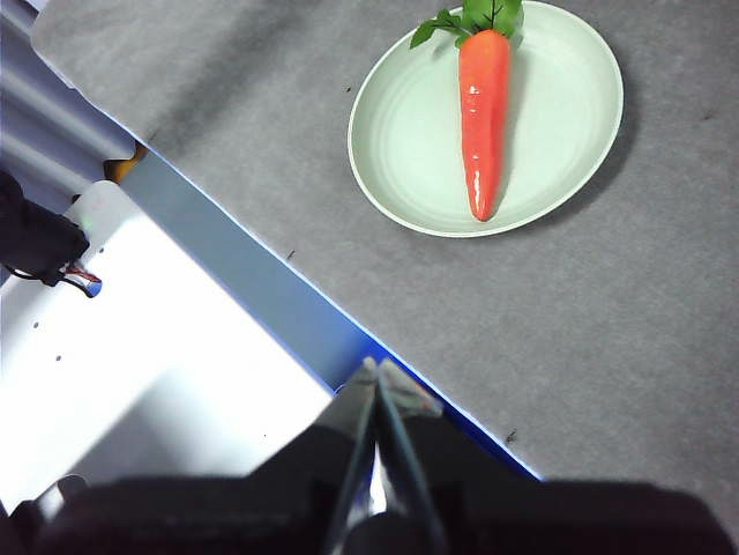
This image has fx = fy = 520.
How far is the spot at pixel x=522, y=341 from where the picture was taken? Around 34.1 centimeters
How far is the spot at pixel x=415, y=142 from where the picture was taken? Around 41.7 centimeters
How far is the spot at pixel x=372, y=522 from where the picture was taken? Around 9.4 centimeters
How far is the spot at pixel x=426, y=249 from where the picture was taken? Around 38.5 centimeters
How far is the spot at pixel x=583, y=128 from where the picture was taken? Around 36.6 centimeters
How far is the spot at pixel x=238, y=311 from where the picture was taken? Around 42.4 centimeters
